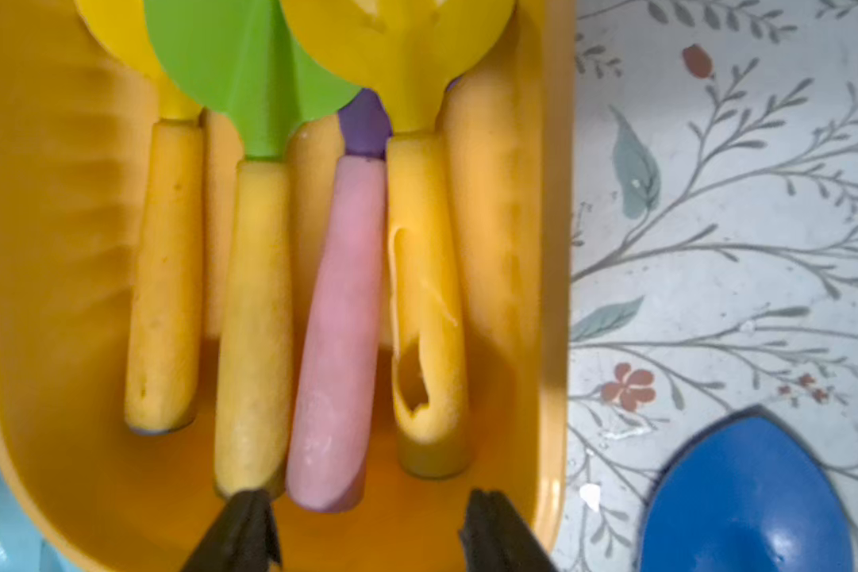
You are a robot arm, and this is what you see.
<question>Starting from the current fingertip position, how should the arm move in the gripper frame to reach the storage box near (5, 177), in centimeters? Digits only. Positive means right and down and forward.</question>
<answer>[-11.6, -2.3, +9.1]</answer>
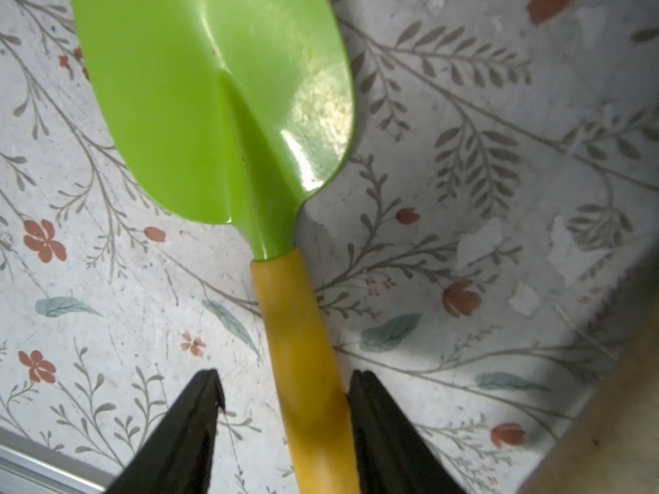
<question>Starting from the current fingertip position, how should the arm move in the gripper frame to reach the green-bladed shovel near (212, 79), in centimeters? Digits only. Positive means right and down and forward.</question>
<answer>[-2.3, -7.8, +3.6]</answer>
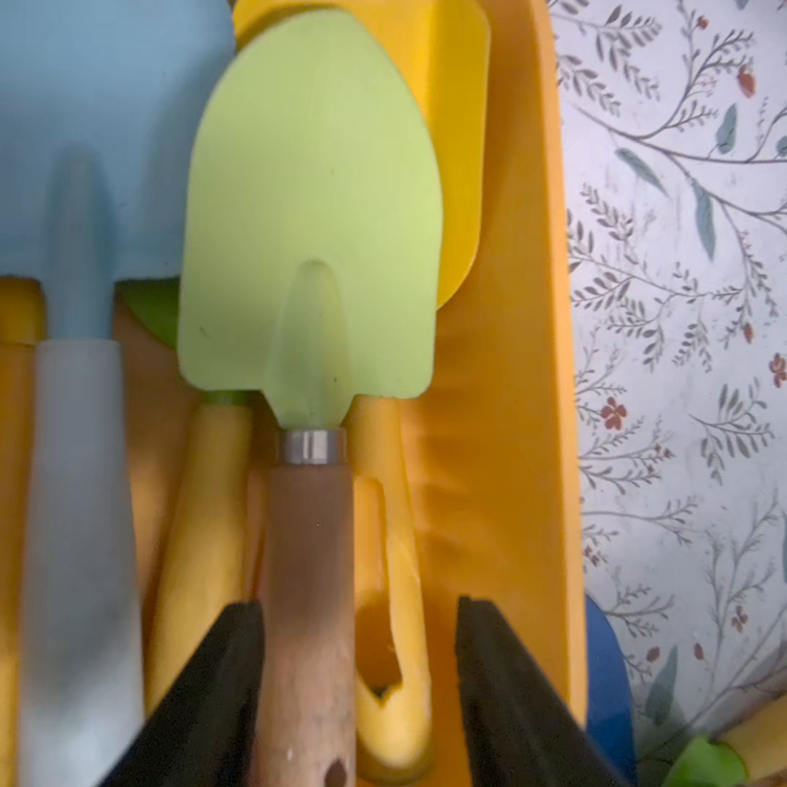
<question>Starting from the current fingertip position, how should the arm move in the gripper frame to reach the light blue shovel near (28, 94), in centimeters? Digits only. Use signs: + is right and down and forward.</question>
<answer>[-7.3, -8.5, +6.3]</answer>
